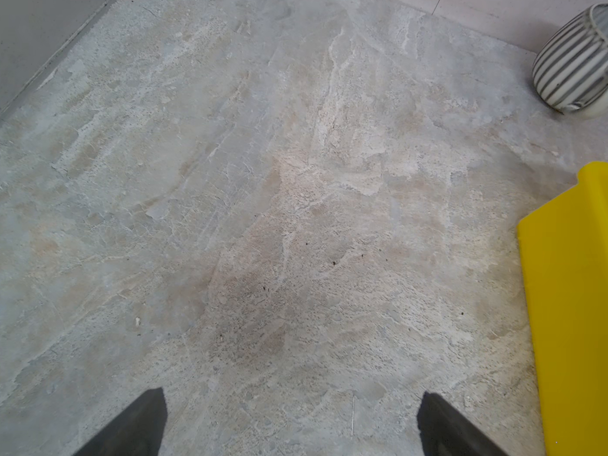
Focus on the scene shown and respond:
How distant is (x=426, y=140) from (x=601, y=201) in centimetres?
13.7

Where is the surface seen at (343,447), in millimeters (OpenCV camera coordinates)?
(24, 126, 180)

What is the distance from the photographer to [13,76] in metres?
0.271

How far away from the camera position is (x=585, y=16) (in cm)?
29.8

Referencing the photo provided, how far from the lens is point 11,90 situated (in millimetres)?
272

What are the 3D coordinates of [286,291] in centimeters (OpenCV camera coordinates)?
(-1.3, 4.3, 21.1)

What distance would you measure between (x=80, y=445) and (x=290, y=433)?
4.61 inches

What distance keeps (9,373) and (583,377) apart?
13.51 inches

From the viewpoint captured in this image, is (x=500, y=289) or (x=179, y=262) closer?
(x=179, y=262)

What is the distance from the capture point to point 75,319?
7.14 inches

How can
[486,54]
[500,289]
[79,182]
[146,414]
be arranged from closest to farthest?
1. [146,414]
2. [79,182]
3. [500,289]
4. [486,54]

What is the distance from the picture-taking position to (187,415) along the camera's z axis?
17.2 centimetres

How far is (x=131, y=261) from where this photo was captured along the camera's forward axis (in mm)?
201

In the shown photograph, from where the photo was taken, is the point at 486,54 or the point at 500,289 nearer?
the point at 500,289

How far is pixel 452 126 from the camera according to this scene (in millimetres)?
307

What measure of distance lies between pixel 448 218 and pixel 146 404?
255 mm

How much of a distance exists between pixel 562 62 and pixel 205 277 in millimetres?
405

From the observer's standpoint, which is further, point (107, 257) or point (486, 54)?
point (486, 54)

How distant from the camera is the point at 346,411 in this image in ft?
0.616

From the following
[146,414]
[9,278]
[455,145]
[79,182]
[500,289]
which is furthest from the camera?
[455,145]

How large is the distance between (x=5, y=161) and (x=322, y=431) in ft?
0.946

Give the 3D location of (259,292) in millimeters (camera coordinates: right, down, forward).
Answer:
(-32, 43, 208)

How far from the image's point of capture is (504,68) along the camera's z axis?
363 mm
